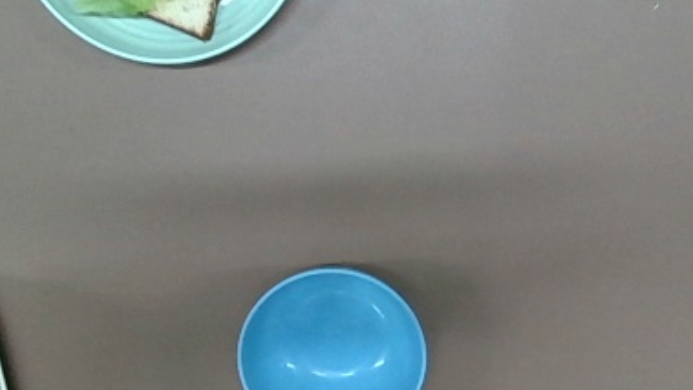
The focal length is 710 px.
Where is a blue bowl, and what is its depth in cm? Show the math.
Position in the image: (331, 361)
Endpoints: (238, 356), (425, 356)
Apparent size = 425 - 238 = 187 px
Actual size ≈ 13.6 cm
Distance from the camera = focal length × actual size / apparent size = 710 × 13.6 / 187 = 51.6 cm
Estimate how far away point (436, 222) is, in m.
0.532
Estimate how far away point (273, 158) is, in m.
0.518
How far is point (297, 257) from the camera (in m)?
0.537
